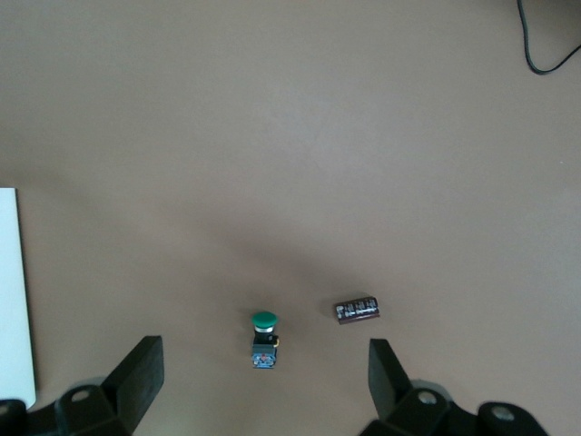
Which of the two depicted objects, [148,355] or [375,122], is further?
[375,122]

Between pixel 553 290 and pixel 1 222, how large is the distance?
0.824 metres

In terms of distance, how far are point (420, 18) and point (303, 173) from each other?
270mm

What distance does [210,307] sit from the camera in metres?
0.548

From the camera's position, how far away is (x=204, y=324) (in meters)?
0.552

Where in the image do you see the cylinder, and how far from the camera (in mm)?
(356, 310), 517 mm

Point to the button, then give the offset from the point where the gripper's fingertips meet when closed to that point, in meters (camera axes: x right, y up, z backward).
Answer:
[264,341], offset (-0.031, -0.123, -0.362)

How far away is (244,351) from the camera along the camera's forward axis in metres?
0.554

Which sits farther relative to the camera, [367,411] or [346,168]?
[367,411]

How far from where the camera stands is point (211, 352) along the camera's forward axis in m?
0.556

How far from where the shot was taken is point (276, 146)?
1.689 ft

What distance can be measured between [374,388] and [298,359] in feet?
1.450

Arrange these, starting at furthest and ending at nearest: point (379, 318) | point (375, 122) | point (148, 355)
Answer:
1. point (379, 318)
2. point (375, 122)
3. point (148, 355)

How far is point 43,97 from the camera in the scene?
20.43 inches

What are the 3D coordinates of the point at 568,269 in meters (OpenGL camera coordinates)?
(0.412, -0.075, -0.519)

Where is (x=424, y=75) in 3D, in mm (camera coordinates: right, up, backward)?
(187, 204, -495)

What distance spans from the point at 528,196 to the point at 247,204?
1.357 ft

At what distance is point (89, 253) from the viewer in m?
0.545

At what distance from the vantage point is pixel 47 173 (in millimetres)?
532
